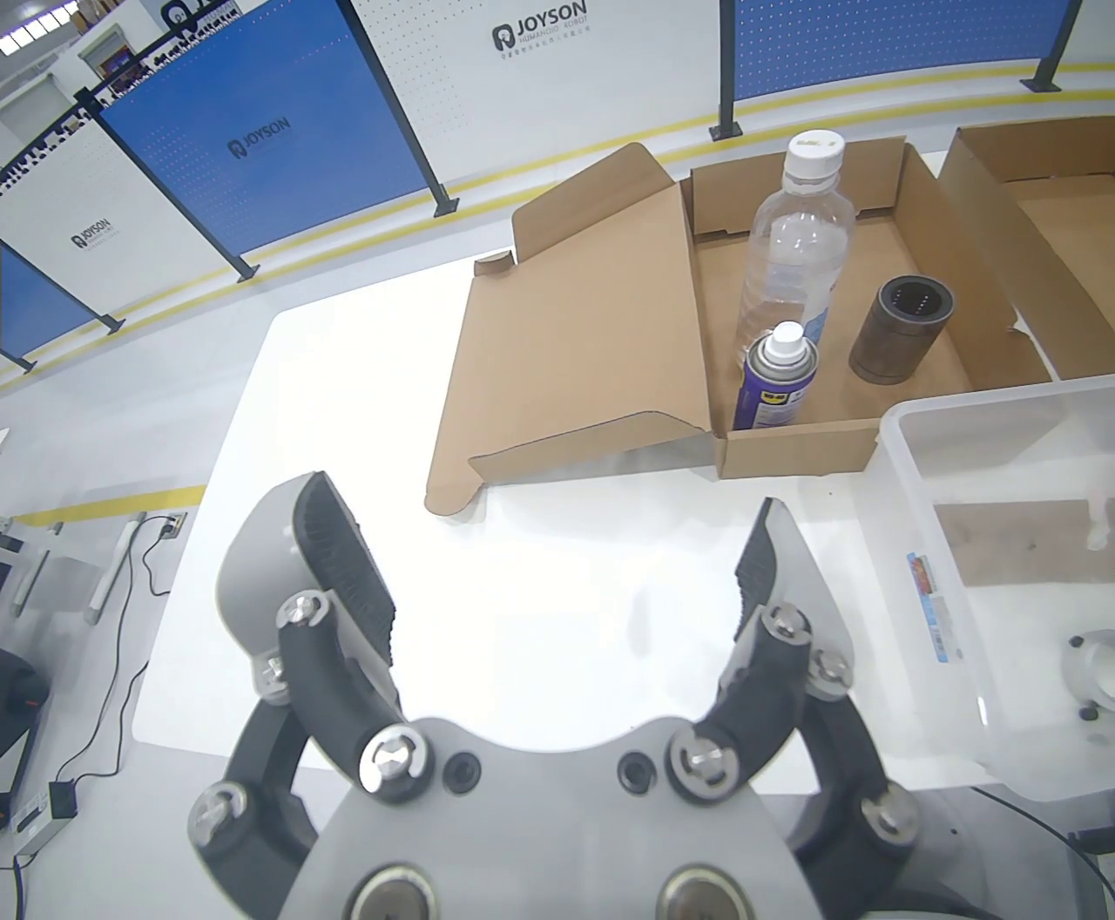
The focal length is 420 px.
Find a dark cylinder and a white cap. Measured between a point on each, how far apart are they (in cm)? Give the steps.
Dark cylinder: pixel (911, 307), depth ≈ 30.4 cm
White cap: pixel (814, 154), depth ≈ 21.4 cm
Gap in the image plane ≈ 14.2 cm
Depth gap = 30.4 − 21.4 = 9.0 cm
Distance = √(gap in the image plane² + depth gap²) = √(14.2² + 9.0²) = 16.8 cm
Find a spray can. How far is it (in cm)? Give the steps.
Pixel: (780, 365)
Opposite edges: (744, 371), (809, 384)
Apparent size = √((809 − 744)² + (384 − 371)²) = 66 px
True size ≈ 4.0 cm
Distance from the camera = focal length × true size / apparent size = 420 × 4.0 / 66 = 25.5 cm
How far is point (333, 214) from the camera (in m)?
2.39
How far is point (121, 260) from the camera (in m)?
2.67
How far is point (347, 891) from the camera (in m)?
0.05
